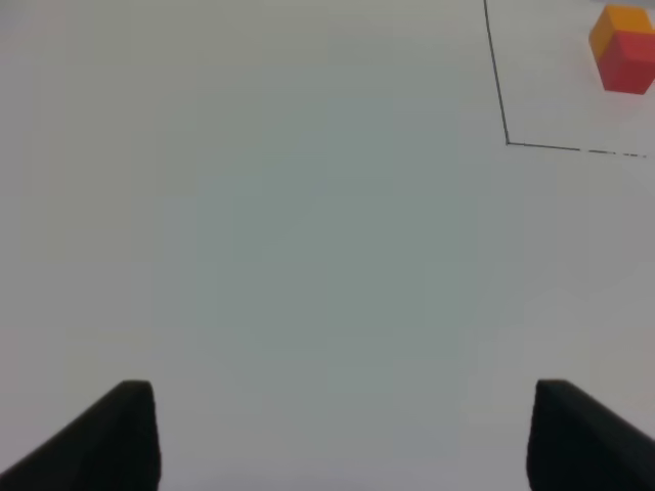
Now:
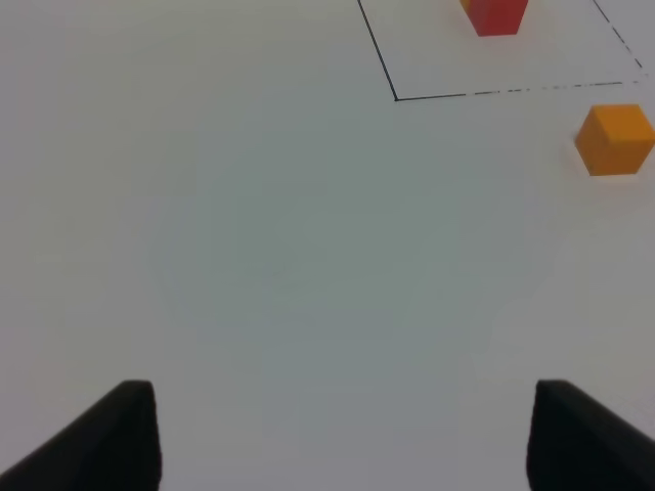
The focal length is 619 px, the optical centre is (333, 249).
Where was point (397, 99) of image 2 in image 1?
[508, 142]
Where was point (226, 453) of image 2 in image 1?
[287, 468]
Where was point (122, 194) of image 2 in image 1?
[230, 192]
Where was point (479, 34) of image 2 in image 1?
[605, 88]
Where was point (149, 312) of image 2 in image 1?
[238, 314]
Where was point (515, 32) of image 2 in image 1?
[643, 92]
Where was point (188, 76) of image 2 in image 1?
[309, 83]
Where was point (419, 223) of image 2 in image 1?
[508, 277]
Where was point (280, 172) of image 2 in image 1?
[381, 197]
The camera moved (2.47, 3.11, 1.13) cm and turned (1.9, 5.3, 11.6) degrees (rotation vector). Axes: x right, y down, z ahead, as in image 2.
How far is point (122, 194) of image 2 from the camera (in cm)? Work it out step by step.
In image 1: (230, 192)
Lens distortion: small
Corrected for the turn = (230, 192) rotated by (-1.9, -5.3, -11.6) degrees = (163, 240)
Parallax in y = 240 − 194 = 46 px
Pixels from centre = 240 − 249 = -9 px
Depth = (focal length × move down − pixels from centre × move ahead) ÷ parallax = (619 × 3.11 − (-9) × 1.13) ÷ 46 = (1925.09 − (-10.17)) ÷ 46 = 1935.26 ÷ 46 = 42.1 cm
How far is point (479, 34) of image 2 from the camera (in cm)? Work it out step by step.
In image 1: (605, 88)
Lens distortion: small
Corrected for the turn = (605, 88) rotated by (-1.9, -5.3, -11.6) degrees = (504, 71)
Parallax in y = 71 − 34 = 37 px
Pixels from centre = 71 − 249 = -178 px
Depth = (focal length × move down − pixels from centre × move ahead) ÷ parallax = (619 × 3.11 − (-178) × 1.13) ÷ 37 = (1925.09 − (-201.14)) ÷ 37 = 2126.23 ÷ 37 = 57.5 cm
